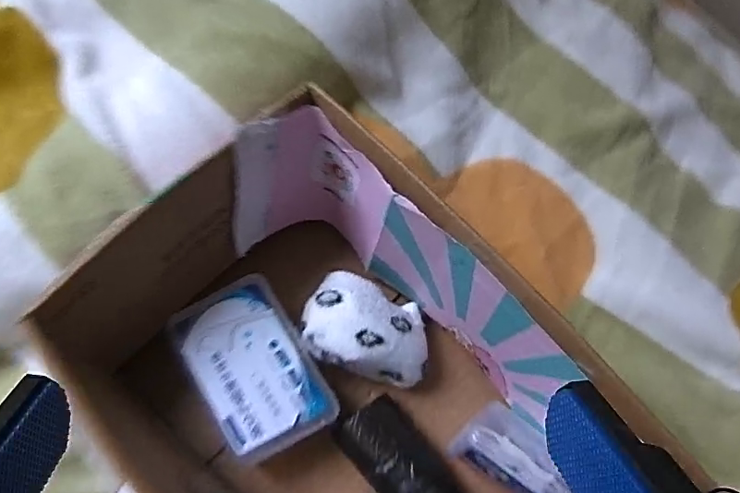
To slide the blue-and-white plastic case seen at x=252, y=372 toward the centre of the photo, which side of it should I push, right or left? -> Left.
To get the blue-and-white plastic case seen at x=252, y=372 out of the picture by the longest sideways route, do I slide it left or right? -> Right.
